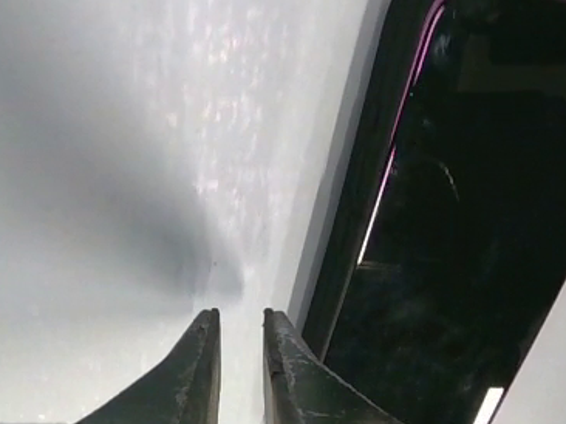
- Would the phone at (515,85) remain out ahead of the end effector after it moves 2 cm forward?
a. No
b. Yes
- b. Yes
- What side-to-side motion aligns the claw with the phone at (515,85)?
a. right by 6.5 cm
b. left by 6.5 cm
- a. right by 6.5 cm
